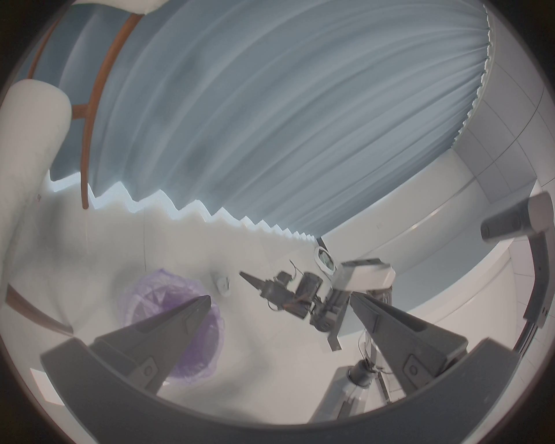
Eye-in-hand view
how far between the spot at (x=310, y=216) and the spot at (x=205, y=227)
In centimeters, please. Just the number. 92.5
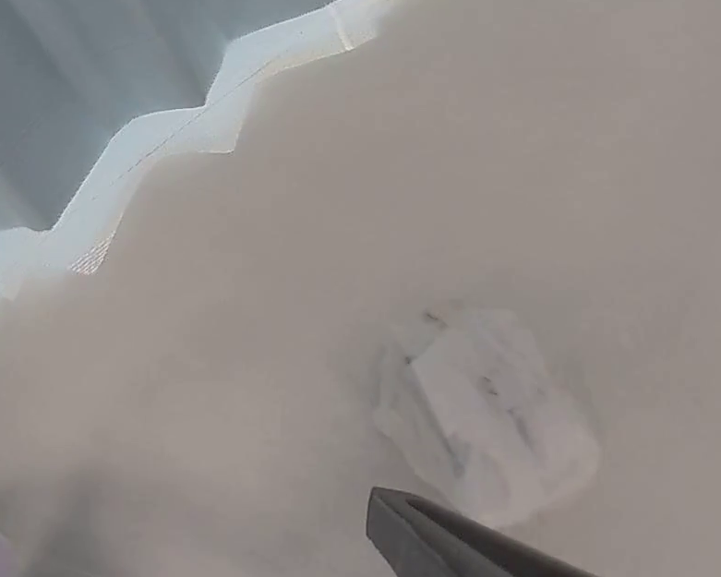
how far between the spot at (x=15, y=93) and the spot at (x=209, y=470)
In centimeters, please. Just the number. 37.9
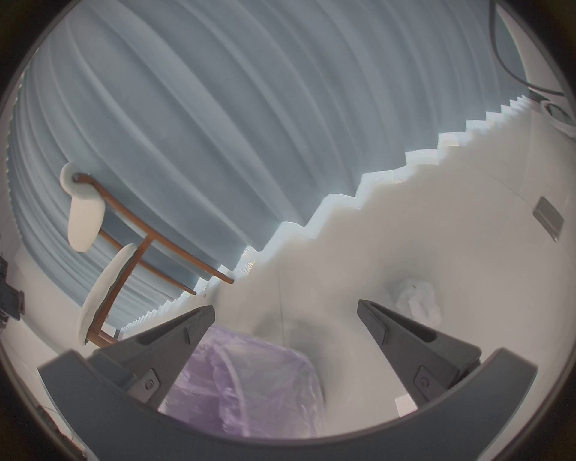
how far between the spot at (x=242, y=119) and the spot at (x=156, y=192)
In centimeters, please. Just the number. 38.0
